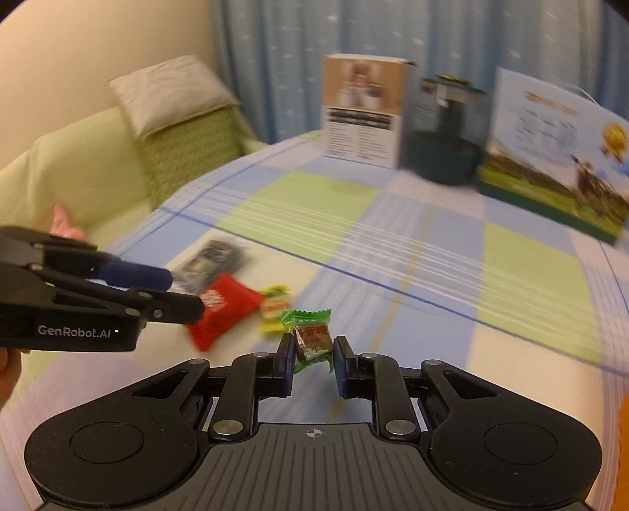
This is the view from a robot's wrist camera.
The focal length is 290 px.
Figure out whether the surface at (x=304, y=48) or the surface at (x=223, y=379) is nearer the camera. The surface at (x=223, y=379) is closer.
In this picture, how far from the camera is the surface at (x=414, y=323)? The camera is 22.3 centimetres from the surface at (x=414, y=323).
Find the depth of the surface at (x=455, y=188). I'd estimate 40.2 centimetres.
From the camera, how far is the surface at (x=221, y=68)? It's 115.9 centimetres away.
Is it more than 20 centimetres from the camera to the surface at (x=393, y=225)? Yep
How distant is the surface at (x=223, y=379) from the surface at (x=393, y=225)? Roughly 28.4 centimetres in a straight line.
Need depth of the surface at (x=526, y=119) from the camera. Close to 29.2 centimetres.
